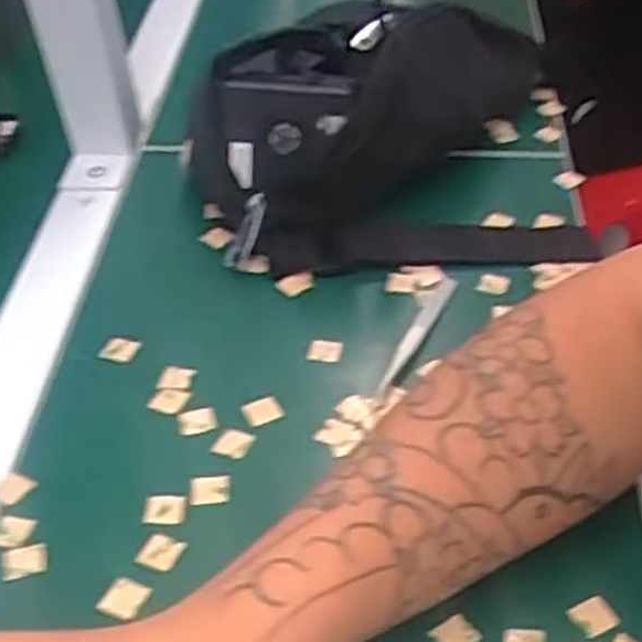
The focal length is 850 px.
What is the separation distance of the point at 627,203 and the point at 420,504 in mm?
1113

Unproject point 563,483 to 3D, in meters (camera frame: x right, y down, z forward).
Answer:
(0.096, 0.064, 0.326)

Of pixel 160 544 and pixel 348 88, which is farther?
pixel 348 88

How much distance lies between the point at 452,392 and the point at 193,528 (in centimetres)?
13.8

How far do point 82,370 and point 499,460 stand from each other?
0.800 ft

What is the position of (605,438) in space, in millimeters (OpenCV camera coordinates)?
(114, 47, 331)

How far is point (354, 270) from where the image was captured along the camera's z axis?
20.51 inches

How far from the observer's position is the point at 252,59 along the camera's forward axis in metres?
0.574

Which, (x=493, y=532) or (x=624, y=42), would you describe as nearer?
(x=493, y=532)

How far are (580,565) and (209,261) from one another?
290 millimetres

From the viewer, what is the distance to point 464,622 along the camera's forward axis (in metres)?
0.335

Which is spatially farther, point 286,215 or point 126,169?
point 126,169

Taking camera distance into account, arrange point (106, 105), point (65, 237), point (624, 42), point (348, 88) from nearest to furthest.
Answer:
point (348, 88) → point (65, 237) → point (106, 105) → point (624, 42)

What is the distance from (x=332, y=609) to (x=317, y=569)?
15mm

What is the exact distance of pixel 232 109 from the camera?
0.512 m

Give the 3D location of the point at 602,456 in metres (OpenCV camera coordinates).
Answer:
(0.114, 0.054, 0.332)

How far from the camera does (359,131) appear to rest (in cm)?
50.8

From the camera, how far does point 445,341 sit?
465 mm

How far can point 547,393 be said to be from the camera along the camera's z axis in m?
0.329

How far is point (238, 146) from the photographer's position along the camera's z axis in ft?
1.689

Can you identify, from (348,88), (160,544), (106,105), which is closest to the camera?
(160,544)

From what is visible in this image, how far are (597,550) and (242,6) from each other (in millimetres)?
861

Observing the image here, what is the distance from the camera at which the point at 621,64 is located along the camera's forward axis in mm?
1099
